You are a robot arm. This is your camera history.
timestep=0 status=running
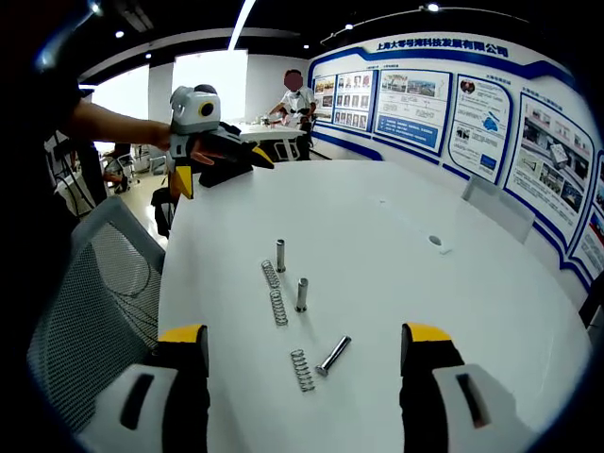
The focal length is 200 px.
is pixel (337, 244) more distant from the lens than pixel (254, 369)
yes
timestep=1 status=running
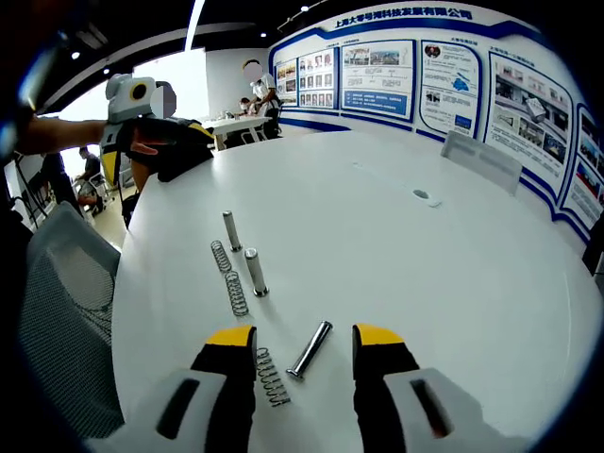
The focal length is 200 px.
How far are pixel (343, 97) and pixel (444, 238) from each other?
113.2 inches
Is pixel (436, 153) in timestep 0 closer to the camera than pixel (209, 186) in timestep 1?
no
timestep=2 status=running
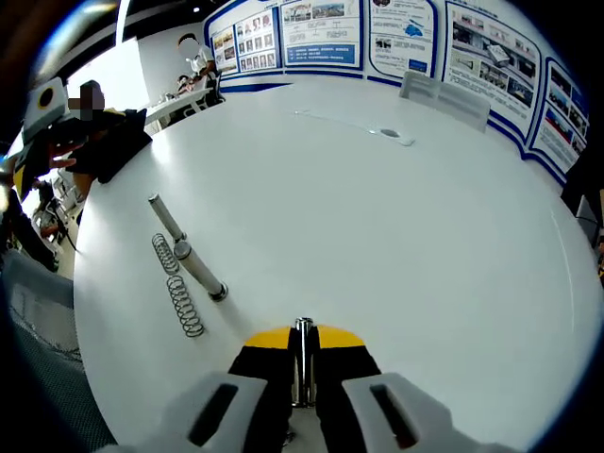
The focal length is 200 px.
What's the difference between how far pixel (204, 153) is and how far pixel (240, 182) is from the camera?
2.9 inches
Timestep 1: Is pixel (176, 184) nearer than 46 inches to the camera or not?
yes
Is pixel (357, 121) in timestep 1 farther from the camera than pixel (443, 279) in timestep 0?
yes
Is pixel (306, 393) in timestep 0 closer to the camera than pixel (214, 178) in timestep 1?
yes
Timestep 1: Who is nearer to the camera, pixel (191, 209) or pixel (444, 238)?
pixel (444, 238)
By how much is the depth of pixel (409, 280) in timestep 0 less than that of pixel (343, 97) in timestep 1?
79.8 inches
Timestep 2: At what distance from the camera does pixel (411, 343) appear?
4.2 inches
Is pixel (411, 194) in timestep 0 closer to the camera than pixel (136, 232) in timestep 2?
no
